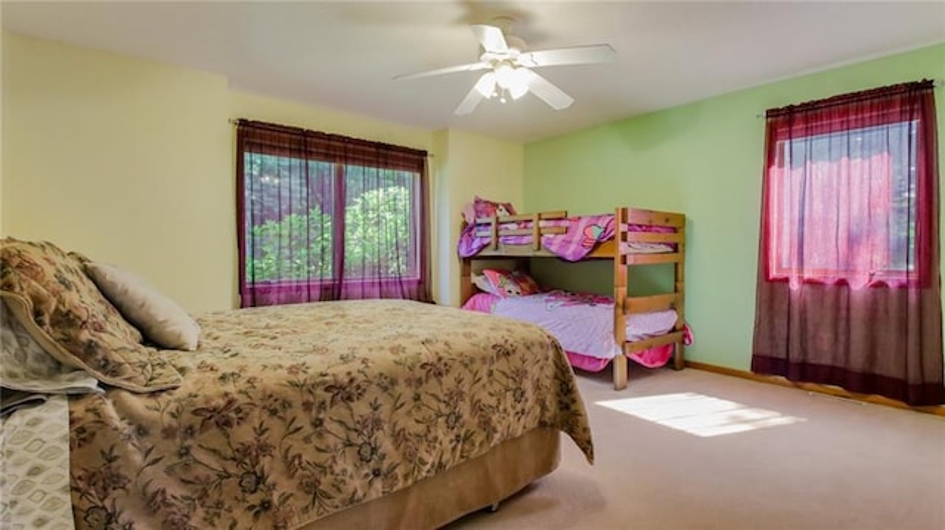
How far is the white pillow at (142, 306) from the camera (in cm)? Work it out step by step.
Edge pixels: (89, 262), (196, 348)
Real size ≈ 42.9 cm
Size in pixels = sqrt((196 - 89)^2 + (348 - 262)^2) = 137 px
Focal length ≈ 460 px
Depth = focal length * real size / size in pixels = 460 * 42.9 / 137 = 144.0 cm
